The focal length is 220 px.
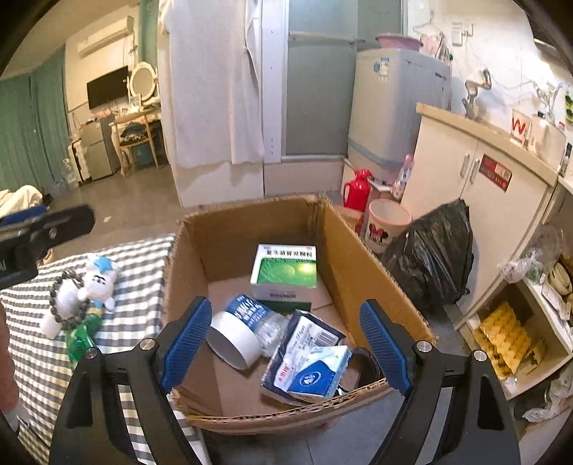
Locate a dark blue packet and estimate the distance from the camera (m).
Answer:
(304,343), 0.253 m

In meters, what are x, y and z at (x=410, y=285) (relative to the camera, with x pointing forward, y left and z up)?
(0.769, -0.494, -0.179)

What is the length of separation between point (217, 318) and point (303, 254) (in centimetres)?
15.9

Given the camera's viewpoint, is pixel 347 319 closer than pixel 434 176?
Yes

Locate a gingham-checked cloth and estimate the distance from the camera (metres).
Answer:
(140,272), 0.253 metres

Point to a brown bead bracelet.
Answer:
[66, 300]

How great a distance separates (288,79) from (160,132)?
171.1 cm

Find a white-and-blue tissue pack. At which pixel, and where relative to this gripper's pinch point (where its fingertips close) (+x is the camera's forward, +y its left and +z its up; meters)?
[315,372], offset (0.081, -0.031, -0.108)

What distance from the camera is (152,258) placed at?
0.27 metres

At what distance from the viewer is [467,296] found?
0.67 meters

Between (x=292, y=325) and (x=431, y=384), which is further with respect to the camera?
(x=292, y=325)

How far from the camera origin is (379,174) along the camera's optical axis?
44.21 inches

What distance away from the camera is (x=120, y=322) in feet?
0.66

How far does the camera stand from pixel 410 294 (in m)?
0.77

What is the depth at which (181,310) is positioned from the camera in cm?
21.7

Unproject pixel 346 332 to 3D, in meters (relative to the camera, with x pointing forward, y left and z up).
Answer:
(0.318, -0.094, -0.144)

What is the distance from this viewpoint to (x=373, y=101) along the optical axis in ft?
3.21

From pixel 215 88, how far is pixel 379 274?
1.28 meters

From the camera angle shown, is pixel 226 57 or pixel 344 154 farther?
pixel 344 154

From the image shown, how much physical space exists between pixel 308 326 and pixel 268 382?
0.09m

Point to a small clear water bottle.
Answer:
(258, 317)

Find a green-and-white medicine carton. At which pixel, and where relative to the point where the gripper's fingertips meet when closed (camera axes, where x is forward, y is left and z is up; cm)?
[285, 272], offset (18.4, 0.3, -0.9)

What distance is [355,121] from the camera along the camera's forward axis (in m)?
1.23
